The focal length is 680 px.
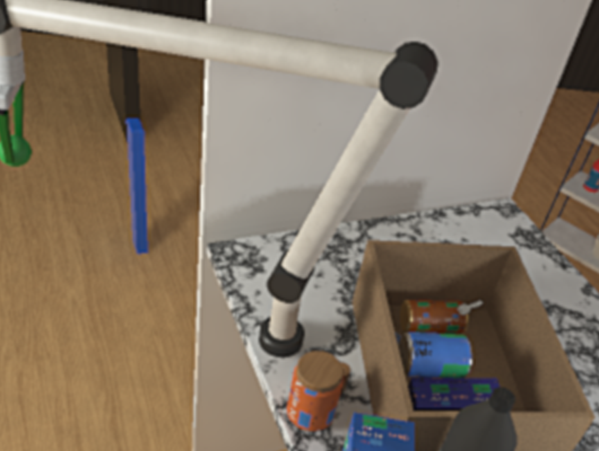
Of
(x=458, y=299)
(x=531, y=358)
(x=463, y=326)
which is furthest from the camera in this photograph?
(x=458, y=299)

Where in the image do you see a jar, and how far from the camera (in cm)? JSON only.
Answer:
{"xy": [314, 390], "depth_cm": 108.1}

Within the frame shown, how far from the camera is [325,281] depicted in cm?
144.3

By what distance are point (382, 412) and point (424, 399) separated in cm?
7.3

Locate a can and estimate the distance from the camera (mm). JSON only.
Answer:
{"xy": [434, 354], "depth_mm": 1117}

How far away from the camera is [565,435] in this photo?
1.058 meters

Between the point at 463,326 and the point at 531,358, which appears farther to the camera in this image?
the point at 463,326

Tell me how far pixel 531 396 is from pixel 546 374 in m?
0.068

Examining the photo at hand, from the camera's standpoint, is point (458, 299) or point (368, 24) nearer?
point (368, 24)

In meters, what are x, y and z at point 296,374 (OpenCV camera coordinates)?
(-0.003, 0.242, 1.101)

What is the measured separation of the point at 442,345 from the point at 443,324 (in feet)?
0.646

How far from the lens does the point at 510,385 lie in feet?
4.190

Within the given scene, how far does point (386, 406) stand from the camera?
3.636 feet

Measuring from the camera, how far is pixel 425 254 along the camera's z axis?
4.331 ft

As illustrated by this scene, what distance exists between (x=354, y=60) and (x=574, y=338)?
83.9cm

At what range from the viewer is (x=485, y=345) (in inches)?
53.11

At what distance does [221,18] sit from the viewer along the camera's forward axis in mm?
1188

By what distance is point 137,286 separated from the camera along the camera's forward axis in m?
2.675

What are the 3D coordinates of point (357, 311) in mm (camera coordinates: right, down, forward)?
(118, 172, 1349)
